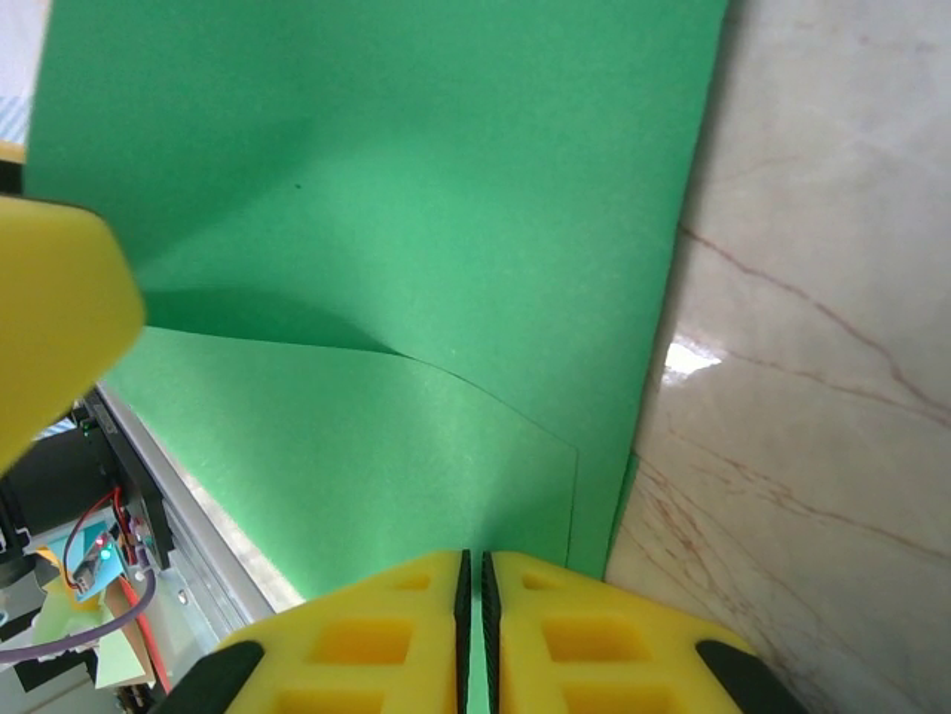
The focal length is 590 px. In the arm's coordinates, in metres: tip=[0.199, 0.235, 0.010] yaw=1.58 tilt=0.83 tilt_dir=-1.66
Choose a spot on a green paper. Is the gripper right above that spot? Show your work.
Green paper: at (437, 182)
Going straight down, the gripper lands at: (481, 576)
Error right in the picture ≈ -0.005 m
Error up in the picture ≈ 0.061 m
Picture right, in the arm's axes = (cos(yaw), sin(yaw)) = (cos(1.58), sin(1.58)) = (-0.009, 1.000)
Picture up, in the arm's axes = (-sin(yaw), cos(yaw)) = (-1.000, -0.009)
Move = error right × picture right + error up × picture up = -0.005 × (-0.009, 1.000) + 0.061 × (-1.000, -0.009) = (-0.061, -0.006) m
Target = tip + move = (0.199, 0.235) + (-0.061, -0.006) = (0.138, 0.229) m
Distance to move = √((-0.061)² + (-0.006)²) = 0.061 m
Lined up (within 0.02 m)? 0.061 ≥ 0.02, so no
